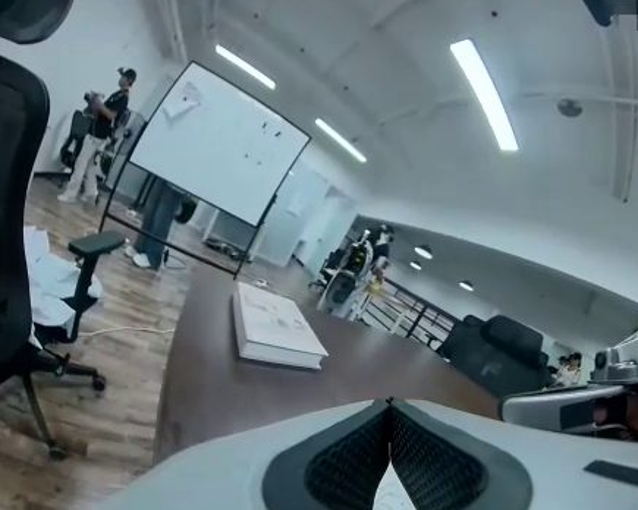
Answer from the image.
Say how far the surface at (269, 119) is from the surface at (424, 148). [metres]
~3.33 m
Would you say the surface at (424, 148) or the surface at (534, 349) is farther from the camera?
The surface at (424, 148)
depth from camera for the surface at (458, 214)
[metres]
~3.15 m
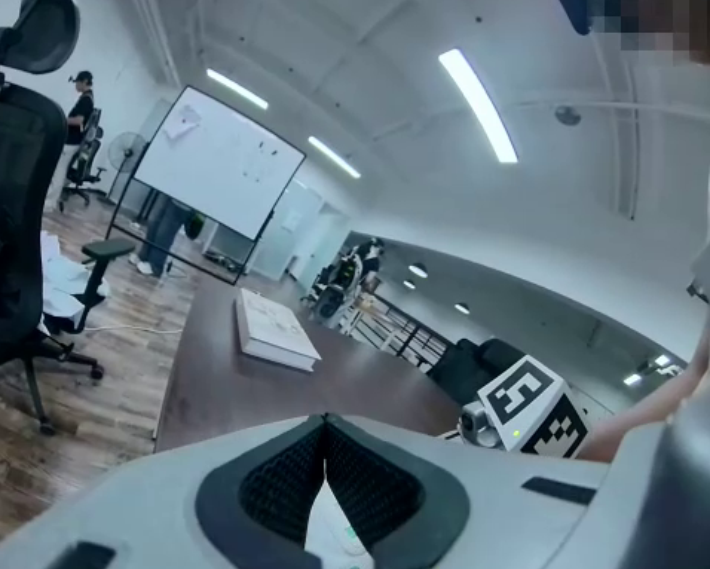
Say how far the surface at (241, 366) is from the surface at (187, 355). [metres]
~0.09 m
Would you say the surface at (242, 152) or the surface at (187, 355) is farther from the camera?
The surface at (242, 152)
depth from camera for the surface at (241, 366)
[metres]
~0.33 m
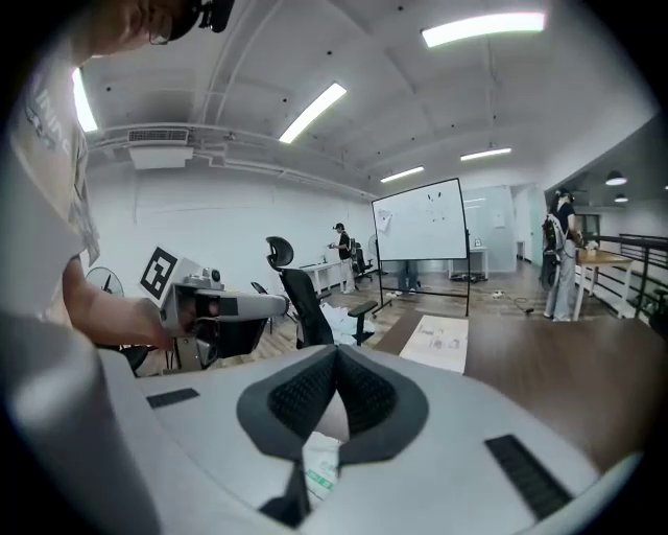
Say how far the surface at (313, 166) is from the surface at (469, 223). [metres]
~4.23 m
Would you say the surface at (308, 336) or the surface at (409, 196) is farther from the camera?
The surface at (409, 196)
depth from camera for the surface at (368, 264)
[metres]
~4.77 m
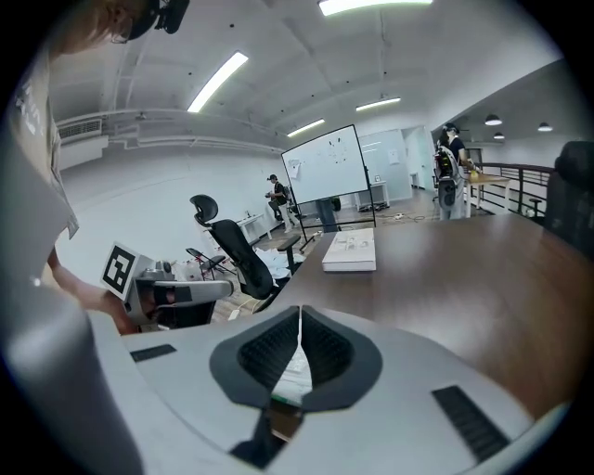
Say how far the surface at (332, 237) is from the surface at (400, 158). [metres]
~4.61 m
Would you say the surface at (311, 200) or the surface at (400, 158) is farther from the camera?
The surface at (400, 158)
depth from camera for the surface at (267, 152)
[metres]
~4.54 m
